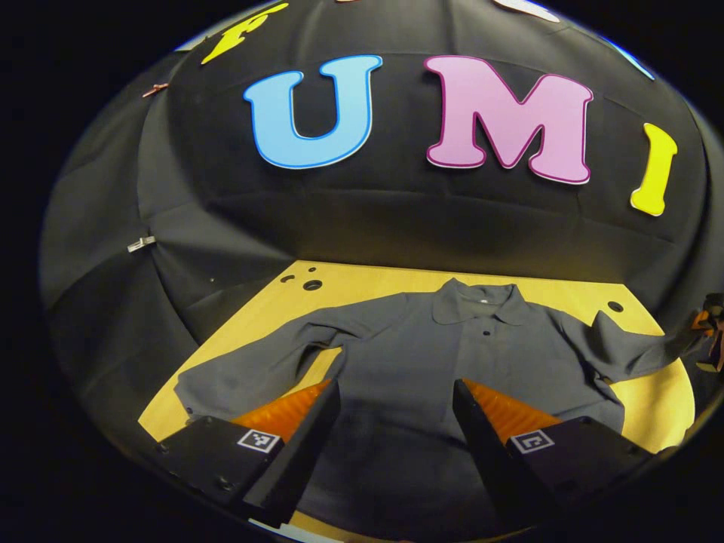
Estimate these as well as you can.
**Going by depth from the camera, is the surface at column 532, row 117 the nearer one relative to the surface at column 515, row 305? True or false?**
true

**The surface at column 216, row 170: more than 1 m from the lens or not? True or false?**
false

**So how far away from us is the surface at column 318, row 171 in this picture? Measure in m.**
roughly 0.510 m

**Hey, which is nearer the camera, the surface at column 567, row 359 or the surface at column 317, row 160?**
the surface at column 567, row 359

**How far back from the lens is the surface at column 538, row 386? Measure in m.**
roughly 0.264 m

